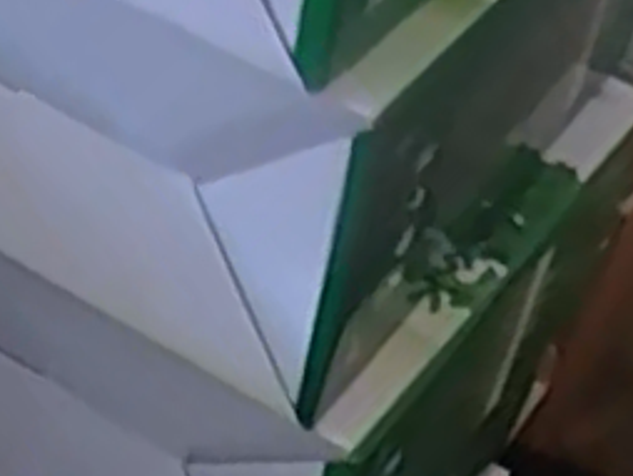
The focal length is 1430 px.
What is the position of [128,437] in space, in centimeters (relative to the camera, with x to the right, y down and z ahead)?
(-7.5, 8.0, 57.3)

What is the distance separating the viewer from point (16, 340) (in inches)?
22.97

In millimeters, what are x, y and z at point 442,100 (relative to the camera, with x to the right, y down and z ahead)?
(37, -41, 435)

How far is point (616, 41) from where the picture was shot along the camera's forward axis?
627 mm

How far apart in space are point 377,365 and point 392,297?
35 millimetres

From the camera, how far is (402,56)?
0.407 m

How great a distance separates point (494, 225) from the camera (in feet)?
1.858

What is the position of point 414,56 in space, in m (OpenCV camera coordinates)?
(0.028, -0.051, 0.408)

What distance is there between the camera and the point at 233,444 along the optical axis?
0.537m

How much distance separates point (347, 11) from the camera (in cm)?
37.8

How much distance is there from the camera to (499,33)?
45.7cm

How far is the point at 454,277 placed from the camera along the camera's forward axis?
0.543 m

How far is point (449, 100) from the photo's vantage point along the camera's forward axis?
44.3cm
